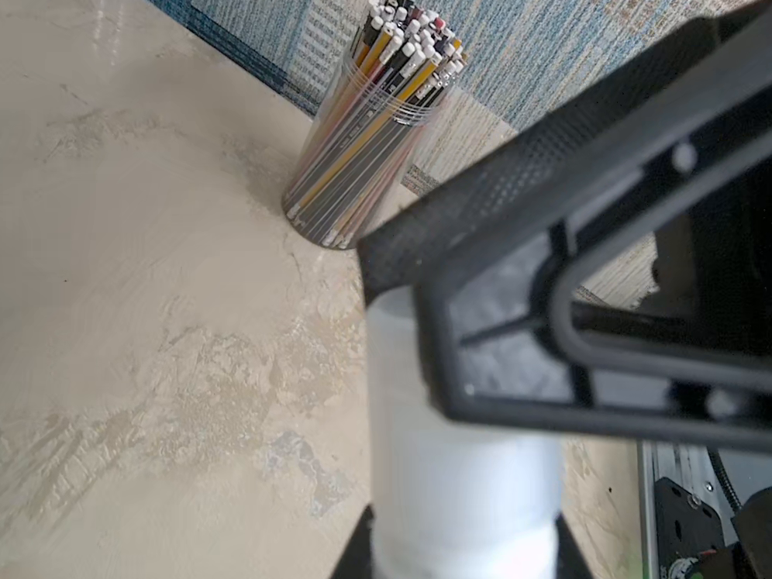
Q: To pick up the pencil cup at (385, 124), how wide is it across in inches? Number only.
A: 3.0
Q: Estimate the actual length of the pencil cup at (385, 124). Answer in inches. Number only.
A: 7.9
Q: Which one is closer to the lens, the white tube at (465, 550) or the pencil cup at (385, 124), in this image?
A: white tube
